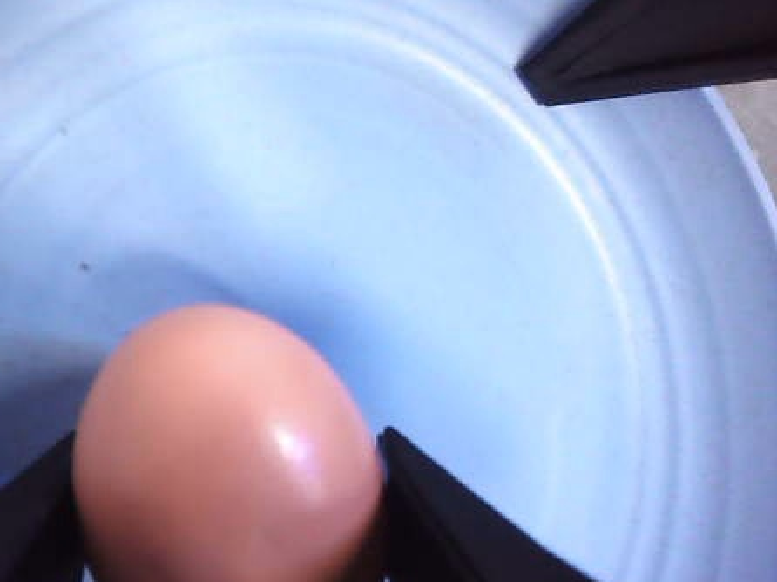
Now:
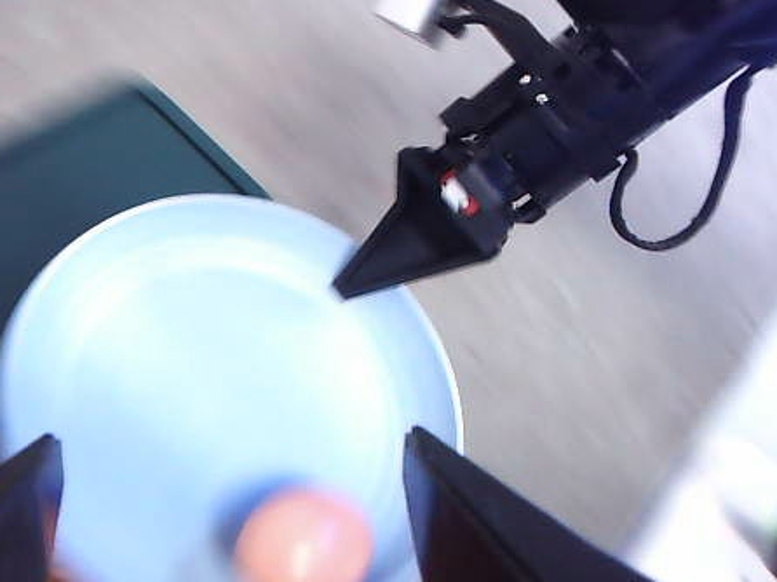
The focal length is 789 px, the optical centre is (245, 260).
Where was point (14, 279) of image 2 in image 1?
out of view
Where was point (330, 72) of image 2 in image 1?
out of view
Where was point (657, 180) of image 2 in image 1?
out of view
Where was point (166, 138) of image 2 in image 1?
out of view
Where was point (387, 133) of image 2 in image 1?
out of view
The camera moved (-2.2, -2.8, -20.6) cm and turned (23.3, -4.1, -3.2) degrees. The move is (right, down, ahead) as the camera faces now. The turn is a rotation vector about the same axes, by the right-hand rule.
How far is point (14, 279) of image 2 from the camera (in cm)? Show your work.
In image 1: out of view, so can't triangulate
Depth ≈ 46.9 cm
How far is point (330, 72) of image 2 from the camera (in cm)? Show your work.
In image 1: out of view, so can't triangulate
Depth ≈ 63.1 cm
